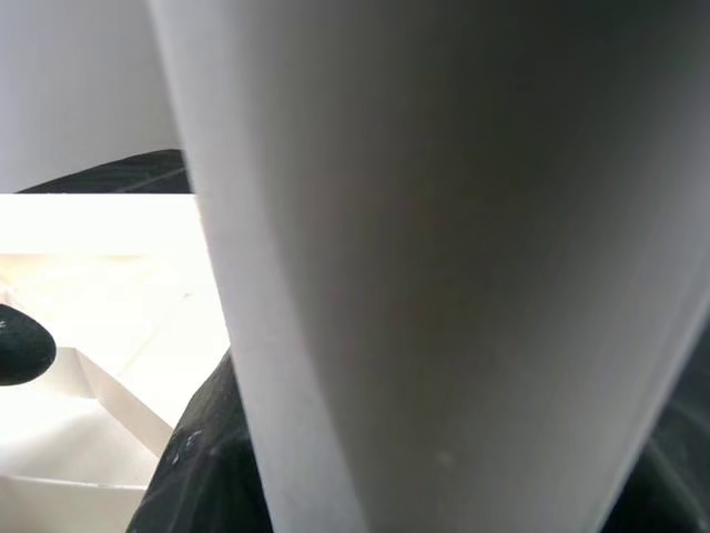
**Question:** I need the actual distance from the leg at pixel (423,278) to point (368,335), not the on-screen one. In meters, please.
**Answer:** 0.010

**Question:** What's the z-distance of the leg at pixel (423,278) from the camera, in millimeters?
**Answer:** 49

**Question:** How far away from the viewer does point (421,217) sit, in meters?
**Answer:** 0.047

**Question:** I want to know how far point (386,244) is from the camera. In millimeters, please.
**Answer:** 49

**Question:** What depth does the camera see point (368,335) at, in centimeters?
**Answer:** 5.3

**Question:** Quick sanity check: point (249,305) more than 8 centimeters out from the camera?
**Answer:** no

